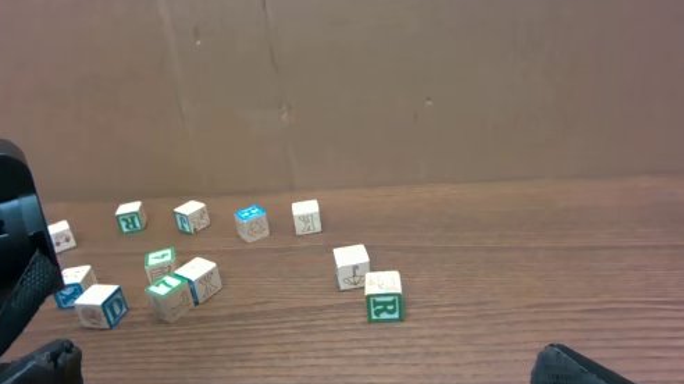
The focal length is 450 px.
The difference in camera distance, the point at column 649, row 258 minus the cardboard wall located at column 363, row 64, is -16cm.
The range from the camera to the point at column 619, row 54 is 54cm.
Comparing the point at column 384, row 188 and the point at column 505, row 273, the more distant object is the point at column 384, row 188.
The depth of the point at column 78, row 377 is 9cm.
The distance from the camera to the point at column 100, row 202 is 71cm.
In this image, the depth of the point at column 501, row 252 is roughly 46cm.
